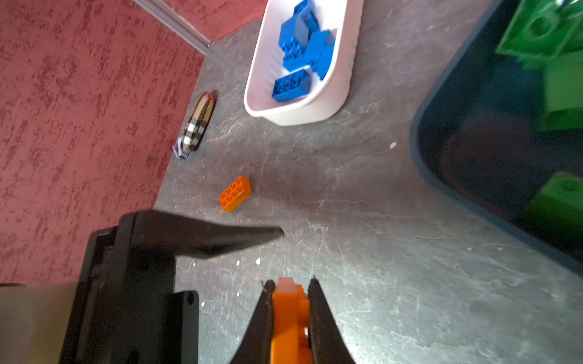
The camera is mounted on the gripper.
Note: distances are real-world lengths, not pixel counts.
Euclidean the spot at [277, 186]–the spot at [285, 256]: 10.0 cm.
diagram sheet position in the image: Not found.
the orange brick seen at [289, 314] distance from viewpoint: 7.1 cm.
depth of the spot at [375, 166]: 23.7 cm.
